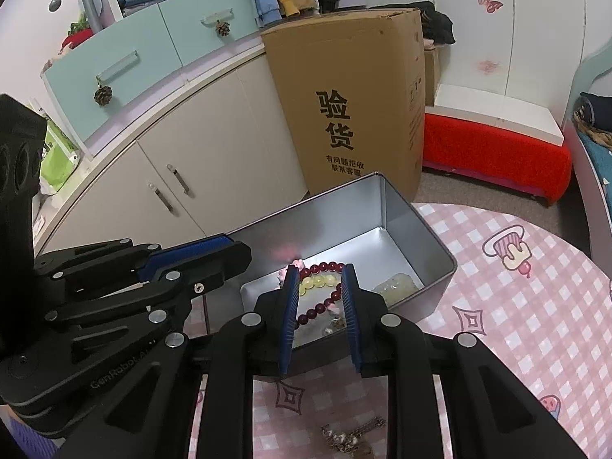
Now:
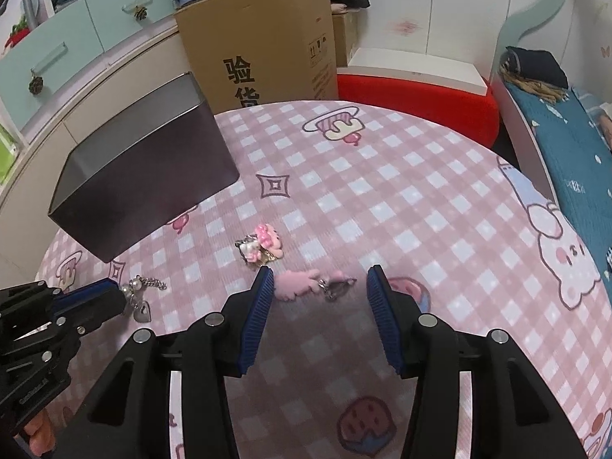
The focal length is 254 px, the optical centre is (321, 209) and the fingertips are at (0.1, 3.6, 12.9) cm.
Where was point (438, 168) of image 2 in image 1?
[578, 301]
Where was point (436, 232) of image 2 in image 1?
[572, 359]
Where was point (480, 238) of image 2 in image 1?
[592, 360]
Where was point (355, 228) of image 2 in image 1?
[529, 362]
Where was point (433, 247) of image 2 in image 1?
[569, 371]
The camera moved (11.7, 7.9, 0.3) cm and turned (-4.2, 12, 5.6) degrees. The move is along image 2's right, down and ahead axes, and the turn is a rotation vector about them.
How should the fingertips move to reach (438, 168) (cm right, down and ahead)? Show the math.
Match in image 1: (578, 301)
Lens distortion: too large to triangulate
Estimated depth ≈ 16.8 cm
Right of the camera ≈ 8.4 cm
Down from the camera ≈ -2.9 cm
From the fingertips = (right, down, depth) − fingertips = (8.4, -2.9, 16.8) − (0.1, 3.6, 12.9) = (8.3, -6.5, 3.9) cm
Would closing now pinch that exact spot? no
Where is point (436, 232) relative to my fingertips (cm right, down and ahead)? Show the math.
Match in image 1: (572, 359)
Lens distortion: too large to triangulate
Estimated depth ≈ 13.9 cm
Right of the camera ≈ 6.9 cm
Down from the camera ≈ 1.4 cm
From the fingertips = (right, down, depth) − fingertips = (6.9, 1.4, 13.9) − (0.1, 3.6, 12.9) = (6.8, -2.2, 1.0) cm
Would closing now pinch that exact spot? no
